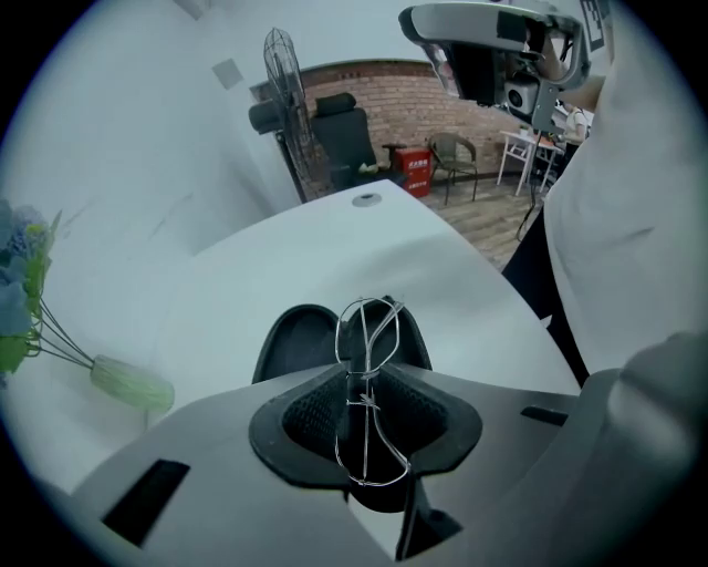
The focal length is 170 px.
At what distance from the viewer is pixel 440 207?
1.498 meters

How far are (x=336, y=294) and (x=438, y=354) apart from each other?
142 mm

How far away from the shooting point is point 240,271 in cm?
28.8

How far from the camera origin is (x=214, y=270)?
12.31 inches

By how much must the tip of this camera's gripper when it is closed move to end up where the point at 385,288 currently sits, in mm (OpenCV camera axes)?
(28, -46, 102)

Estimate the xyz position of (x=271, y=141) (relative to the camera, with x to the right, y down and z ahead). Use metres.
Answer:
(-0.712, -1.176, 1.046)

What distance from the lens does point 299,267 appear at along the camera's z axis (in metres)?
0.262

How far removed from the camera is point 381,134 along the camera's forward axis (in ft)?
4.388

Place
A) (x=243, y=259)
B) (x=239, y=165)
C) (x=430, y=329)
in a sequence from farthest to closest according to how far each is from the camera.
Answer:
(x=239, y=165)
(x=243, y=259)
(x=430, y=329)

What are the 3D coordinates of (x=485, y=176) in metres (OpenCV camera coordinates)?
(1.803, -1.502, 1.778)

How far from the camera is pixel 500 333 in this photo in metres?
0.152

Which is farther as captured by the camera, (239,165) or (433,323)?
(239,165)

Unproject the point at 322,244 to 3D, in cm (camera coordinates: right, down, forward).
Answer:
(-6.2, -6.8, 28.6)

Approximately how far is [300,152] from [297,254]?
1.592 m

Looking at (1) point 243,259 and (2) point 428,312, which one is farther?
(1) point 243,259

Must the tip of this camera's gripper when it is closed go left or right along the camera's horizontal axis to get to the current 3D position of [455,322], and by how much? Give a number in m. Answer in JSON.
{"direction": "right", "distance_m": 0.103}

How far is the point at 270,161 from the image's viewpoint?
1086 millimetres

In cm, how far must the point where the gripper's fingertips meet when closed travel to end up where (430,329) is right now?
9.6

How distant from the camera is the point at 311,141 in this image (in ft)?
3.954

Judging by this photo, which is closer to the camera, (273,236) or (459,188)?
(273,236)

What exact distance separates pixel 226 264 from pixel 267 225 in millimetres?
136

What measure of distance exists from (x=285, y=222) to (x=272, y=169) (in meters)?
1.201

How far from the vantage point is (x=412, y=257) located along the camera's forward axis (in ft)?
0.772

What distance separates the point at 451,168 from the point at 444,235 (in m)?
1.709

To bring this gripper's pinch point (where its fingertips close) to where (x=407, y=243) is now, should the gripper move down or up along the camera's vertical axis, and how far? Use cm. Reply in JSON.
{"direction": "up", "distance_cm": 11.6}

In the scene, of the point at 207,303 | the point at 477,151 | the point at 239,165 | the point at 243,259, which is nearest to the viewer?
the point at 207,303

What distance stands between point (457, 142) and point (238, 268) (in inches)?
88.64
